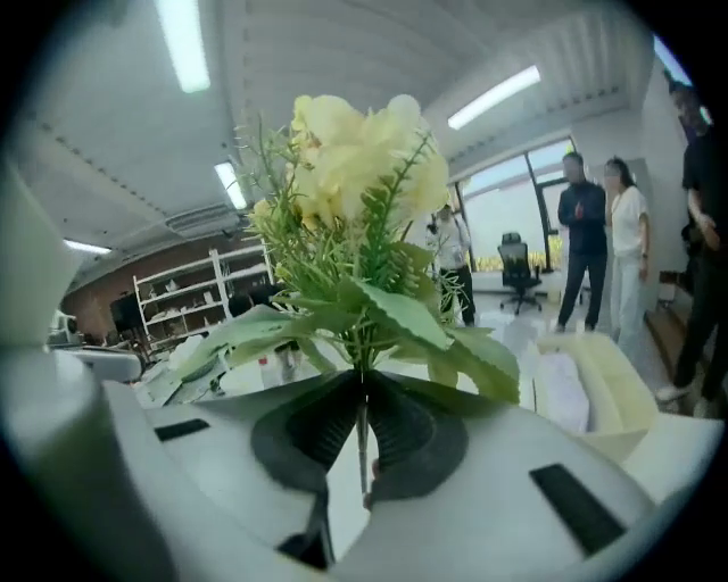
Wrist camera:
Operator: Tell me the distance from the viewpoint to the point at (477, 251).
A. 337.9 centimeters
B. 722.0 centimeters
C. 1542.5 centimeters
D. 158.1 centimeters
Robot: A
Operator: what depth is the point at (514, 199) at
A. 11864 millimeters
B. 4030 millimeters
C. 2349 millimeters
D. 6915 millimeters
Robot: C
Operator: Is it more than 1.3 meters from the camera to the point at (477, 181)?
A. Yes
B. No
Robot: A
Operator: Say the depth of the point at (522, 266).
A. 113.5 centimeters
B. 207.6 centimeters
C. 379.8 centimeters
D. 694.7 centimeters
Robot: B
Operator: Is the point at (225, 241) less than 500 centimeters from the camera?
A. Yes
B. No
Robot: A
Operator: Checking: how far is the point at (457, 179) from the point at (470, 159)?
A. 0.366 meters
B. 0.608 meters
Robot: B
